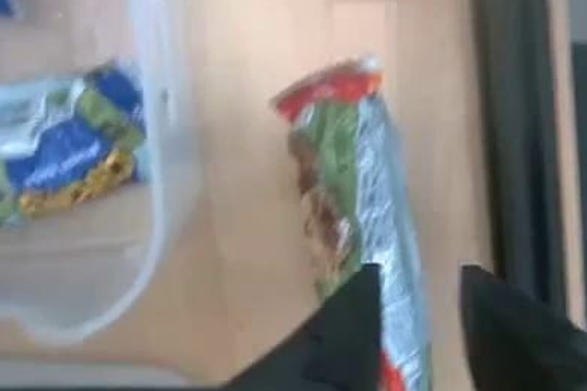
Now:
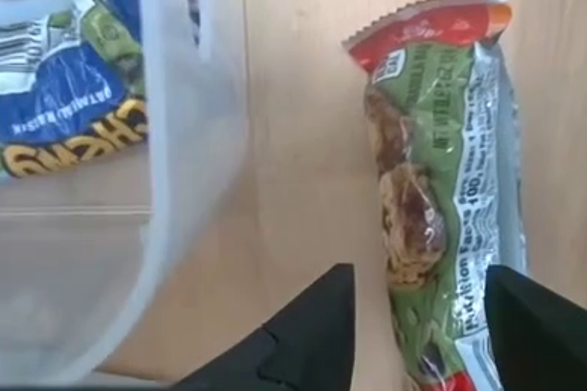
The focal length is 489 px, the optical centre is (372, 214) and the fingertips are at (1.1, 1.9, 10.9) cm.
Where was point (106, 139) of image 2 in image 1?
[94, 185]
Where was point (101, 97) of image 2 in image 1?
[91, 154]
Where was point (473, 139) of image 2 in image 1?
[365, 166]
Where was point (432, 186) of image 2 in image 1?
[340, 200]
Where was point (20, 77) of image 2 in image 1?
[28, 142]
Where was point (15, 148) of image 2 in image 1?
[27, 196]
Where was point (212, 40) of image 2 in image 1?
[175, 106]
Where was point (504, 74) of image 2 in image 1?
[387, 115]
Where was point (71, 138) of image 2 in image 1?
[69, 185]
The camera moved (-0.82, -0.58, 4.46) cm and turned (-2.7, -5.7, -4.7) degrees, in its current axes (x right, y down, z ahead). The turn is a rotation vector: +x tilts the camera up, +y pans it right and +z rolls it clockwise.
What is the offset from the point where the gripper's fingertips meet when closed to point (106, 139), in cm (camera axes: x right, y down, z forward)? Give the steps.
In image 1: (94, 185)
Lens distortion: small
Corrected for the turn = (94, 185) rotated by (2.7, 5.7, 4.7) degrees = (158, 144)
Parallax in x = 158 - 106 = 52 px
Pixels from centre = 158 - 372 = -214 px
Depth = (focal length * move right - pixels from centre * move ahead) / parallax = (489 * (-0.82) - (-214) * 4.46) / 52 = (-400.98 - (-954.44)) / 52 = 553.46 / 52 = 10.6 cm
Right of the camera = (x - centre x) * depth / focal length = (106 - 372) * 10.6 / 489 = -5.8 cm
Down from the camera = (y - centre y) * depth / focal length = (139 - 214) * 10.6 / 489 = -1.6 cm
From the fingertips = (right, down, depth) - fingertips = (-5.8, -1.6, 10.6) - (1.1, 1.9, 10.9) = (-6.9, -3.5, -0.3) cm
Between the fingers? no
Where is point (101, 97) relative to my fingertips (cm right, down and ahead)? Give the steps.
In image 1: (91, 154)
Lens distortion: small
Corrected for the turn = (91, 154) rotated by (2.7, 5.7, 4.7) degrees = (157, 114)
Parallax in x = 157 - 101 = 56 px
Pixels from centre = 157 - 372 = -215 px
Depth = (focal length * move right - pixels from centre * move ahead) / parallax = (489 * (-0.82) - (-215) * 4.46) / 56 = (-400.98 - (-958.9)) / 56 = 557.92 / 56 = 10.0 cm
Right of the camera = (x - centre x) * depth / focal length = (101 - 372) * 10.0 / 489 = -5.5 cm
Down from the camera = (y - centre y) * depth / focal length = (97 - 214) * 10.0 / 489 = -2.4 cm
From the fingertips = (right, down, depth) - fingertips = (-5.5, -2.4, 10.0) - (1.1, 1.9, 10.9) = (-6.6, -4.3, -0.9) cm
Between the fingers? no
